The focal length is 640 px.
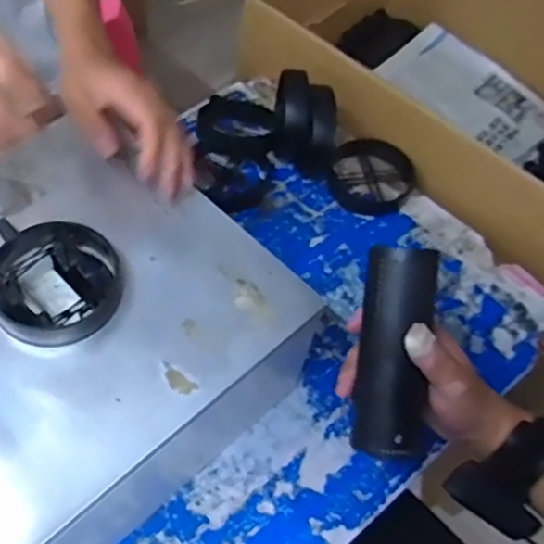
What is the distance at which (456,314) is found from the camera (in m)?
0.706

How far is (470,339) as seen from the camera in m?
0.691

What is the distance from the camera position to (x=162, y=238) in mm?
518

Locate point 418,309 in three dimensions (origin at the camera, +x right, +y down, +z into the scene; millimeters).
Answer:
(109, 29, 496)

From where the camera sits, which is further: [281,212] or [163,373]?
[281,212]

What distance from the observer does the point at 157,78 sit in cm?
193.8

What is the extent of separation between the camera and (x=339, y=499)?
579 millimetres

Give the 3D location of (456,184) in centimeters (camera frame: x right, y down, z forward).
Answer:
(21.4, -10.1, 79.1)

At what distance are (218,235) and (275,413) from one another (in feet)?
0.653

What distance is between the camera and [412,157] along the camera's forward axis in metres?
0.809

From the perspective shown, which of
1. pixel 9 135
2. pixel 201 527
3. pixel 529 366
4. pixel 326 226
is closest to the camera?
pixel 9 135

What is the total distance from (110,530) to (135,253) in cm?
24.3

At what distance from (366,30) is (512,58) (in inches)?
11.53

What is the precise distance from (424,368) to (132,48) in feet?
3.747

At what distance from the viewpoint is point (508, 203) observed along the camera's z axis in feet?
2.482

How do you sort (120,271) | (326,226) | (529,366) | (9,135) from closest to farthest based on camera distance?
1. (9,135)
2. (120,271)
3. (529,366)
4. (326,226)

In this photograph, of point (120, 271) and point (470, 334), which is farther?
point (470, 334)

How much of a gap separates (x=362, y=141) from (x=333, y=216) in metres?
0.115

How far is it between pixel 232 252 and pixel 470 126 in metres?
0.677

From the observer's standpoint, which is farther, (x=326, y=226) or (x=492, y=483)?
(x=326, y=226)

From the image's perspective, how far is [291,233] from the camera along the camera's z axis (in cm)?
74.3

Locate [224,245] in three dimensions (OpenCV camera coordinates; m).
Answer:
(-0.039, -0.022, 0.521)

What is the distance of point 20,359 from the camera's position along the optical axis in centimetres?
44.9
